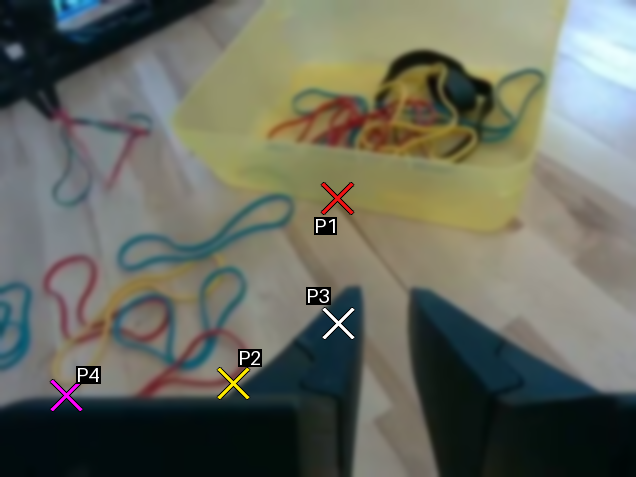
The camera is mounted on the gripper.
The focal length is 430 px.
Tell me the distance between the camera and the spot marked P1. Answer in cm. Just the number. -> 30.9
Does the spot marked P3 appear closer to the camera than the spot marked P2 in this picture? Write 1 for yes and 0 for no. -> 1
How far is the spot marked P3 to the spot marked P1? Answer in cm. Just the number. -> 23.0
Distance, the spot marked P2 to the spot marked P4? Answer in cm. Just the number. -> 11.7
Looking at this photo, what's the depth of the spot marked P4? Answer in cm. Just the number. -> 29.1
